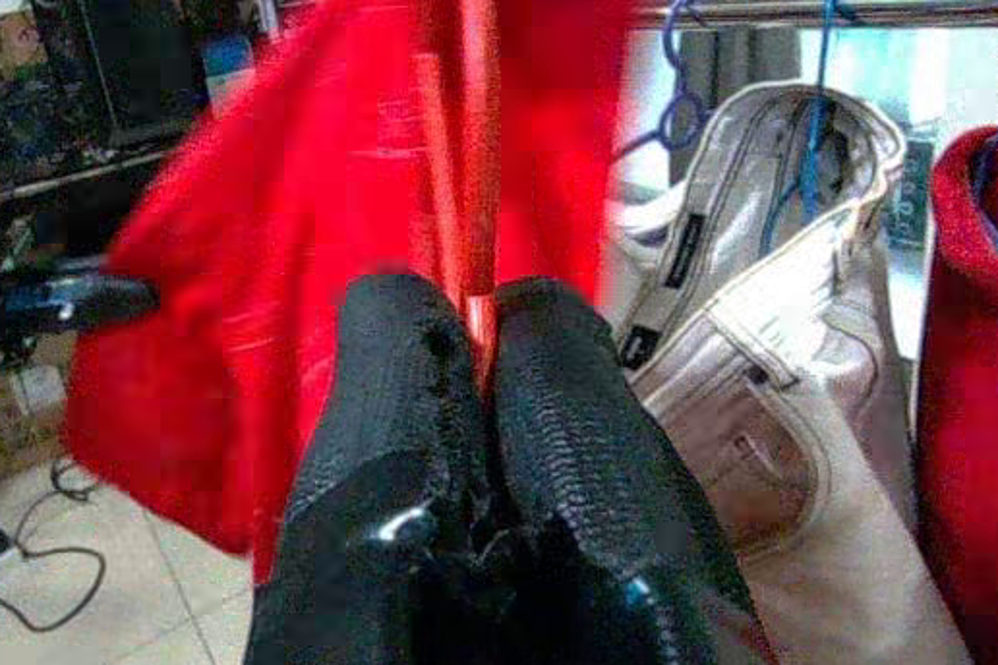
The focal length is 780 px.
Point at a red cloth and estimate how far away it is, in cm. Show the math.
Location: (973, 387)
Endpoints: (972, 132), (972, 656)
Apparent size = 656 - 132 = 524 px
Actual size ~ 29.2 cm
Depth = focal length * actual size / apparent size = 780 * 29.2 / 524 = 43.5 cm
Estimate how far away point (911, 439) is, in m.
0.457
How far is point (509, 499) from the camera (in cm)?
6.4
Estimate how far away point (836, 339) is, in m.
0.377
